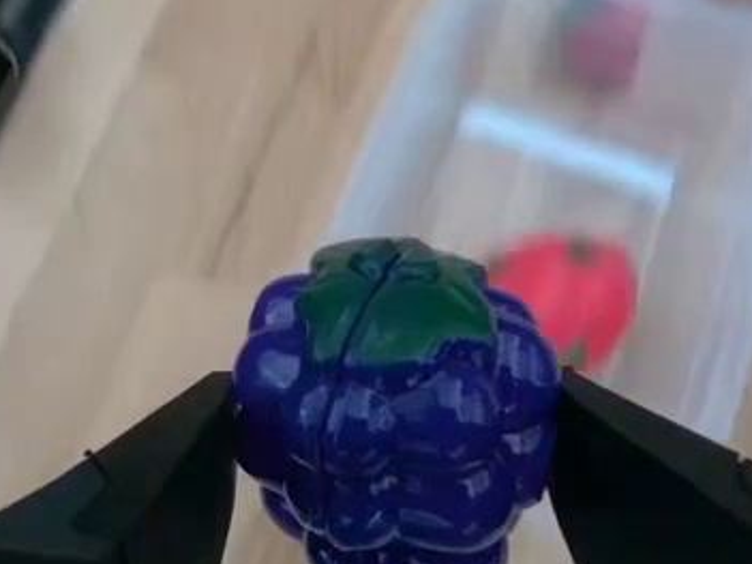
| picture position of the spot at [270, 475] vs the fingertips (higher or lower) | lower |
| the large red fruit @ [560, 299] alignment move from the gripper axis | right by 6 cm, then down by 2 cm |
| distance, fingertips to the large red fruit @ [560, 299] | 12 cm |
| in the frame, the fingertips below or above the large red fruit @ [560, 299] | below |
